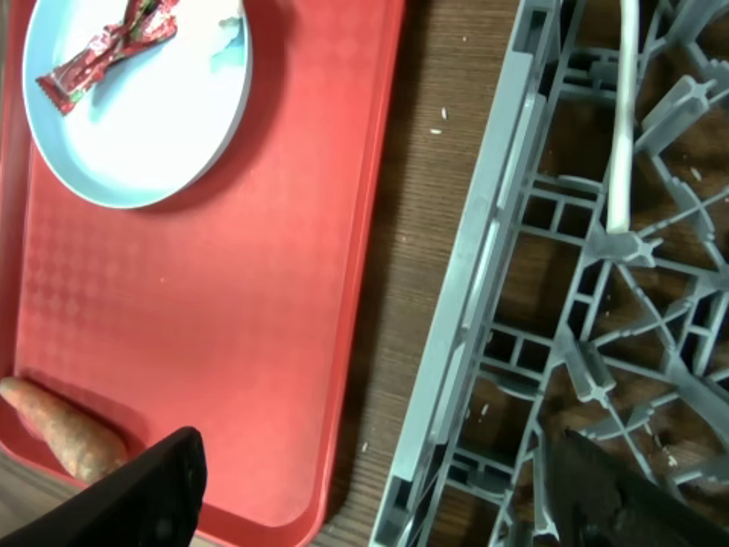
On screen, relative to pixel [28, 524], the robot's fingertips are higher.
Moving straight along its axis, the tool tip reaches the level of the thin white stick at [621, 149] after 14.6 centimetres.
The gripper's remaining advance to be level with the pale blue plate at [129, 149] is 26.9 centimetres.
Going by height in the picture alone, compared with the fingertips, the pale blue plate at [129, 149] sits higher.
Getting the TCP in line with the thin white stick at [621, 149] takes 10.6 centimetres right and 3.1 centimetres up.
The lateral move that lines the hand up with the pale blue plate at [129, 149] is 17.2 centimetres left.
